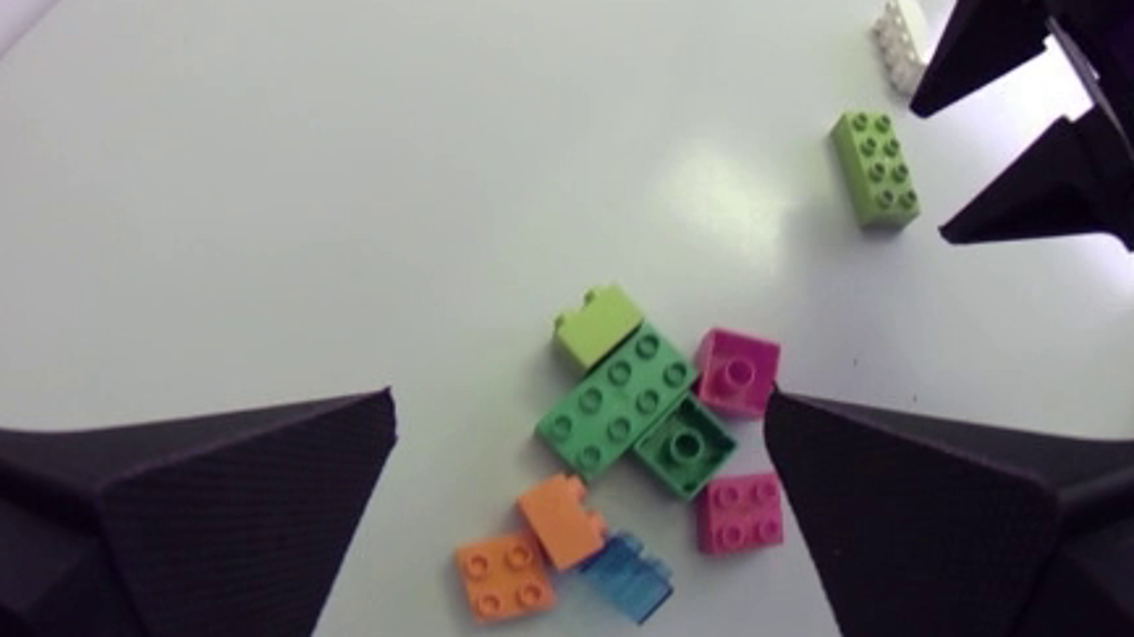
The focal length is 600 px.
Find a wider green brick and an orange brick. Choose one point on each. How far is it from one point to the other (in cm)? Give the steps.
Wider green brick: pixel (635, 386), depth ~ 23.2 cm
Orange brick: pixel (506, 583), depth ~ 19.8 cm
Gap in the image plane ~ 8.6 cm
Depth gap = 23.2 - 19.8 = 3.4 cm
Total distance = sqrt(gap in the image plane**2 + depth gap**2) = sqrt(8.6**2 + 3.4**2) = 9.2 cm
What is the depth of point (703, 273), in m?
0.273
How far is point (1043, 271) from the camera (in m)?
0.289
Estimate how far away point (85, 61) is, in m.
0.307
